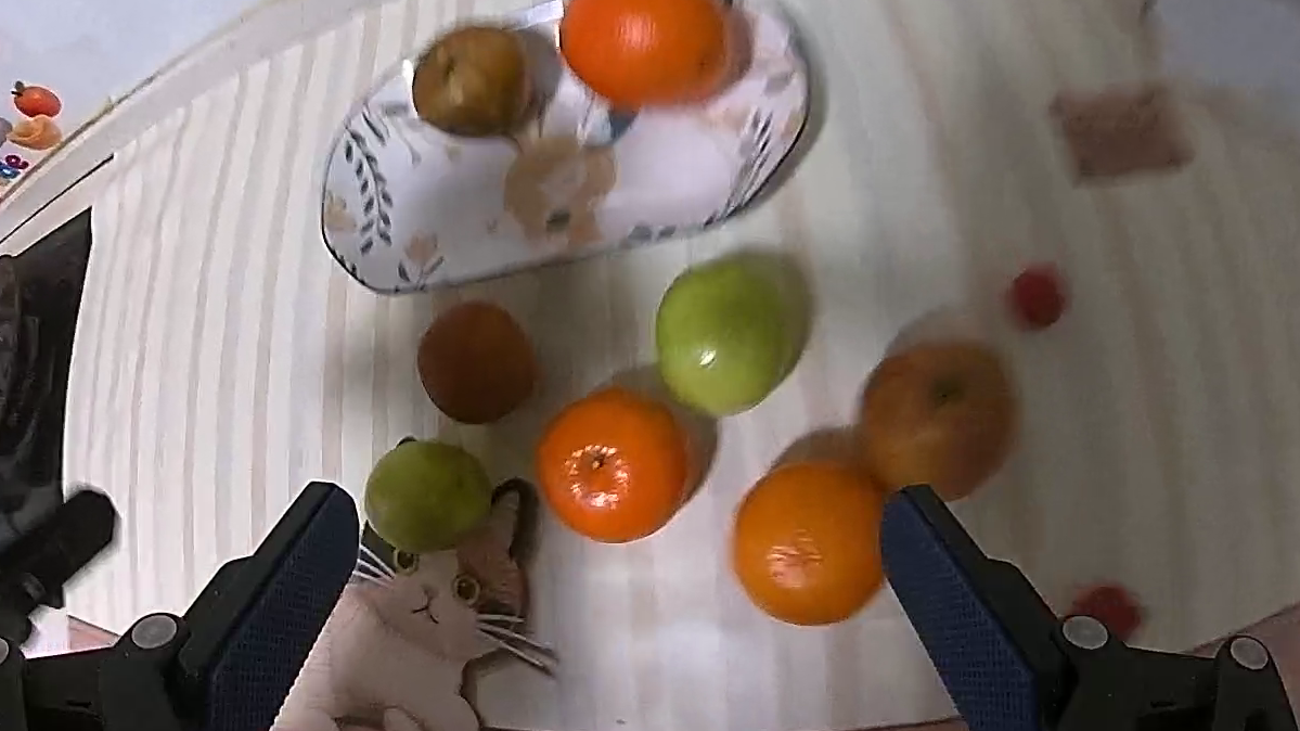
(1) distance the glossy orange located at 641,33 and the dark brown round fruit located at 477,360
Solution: about 15.5 cm
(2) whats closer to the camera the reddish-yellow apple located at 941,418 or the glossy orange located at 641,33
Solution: the reddish-yellow apple
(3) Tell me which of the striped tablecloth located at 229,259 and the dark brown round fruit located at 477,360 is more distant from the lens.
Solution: the striped tablecloth
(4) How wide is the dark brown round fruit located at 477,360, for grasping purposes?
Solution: about 5.2 cm
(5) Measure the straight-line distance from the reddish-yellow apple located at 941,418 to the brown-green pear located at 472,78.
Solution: about 25.4 cm
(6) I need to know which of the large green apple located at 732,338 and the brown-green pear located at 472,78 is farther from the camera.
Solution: the brown-green pear
